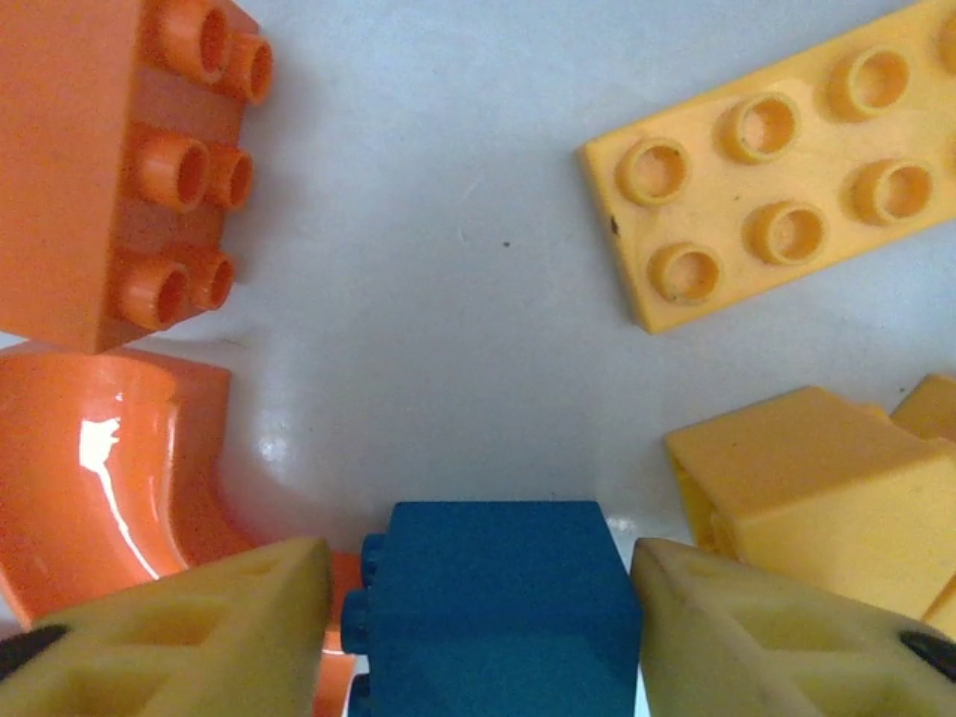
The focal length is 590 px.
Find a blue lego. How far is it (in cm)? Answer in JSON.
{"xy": [496, 608], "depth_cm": 7.9}
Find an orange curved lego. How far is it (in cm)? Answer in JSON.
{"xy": [111, 436], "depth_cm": 9.2}
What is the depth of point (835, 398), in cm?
9.8
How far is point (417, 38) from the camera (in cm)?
9.1
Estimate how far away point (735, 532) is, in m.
0.079
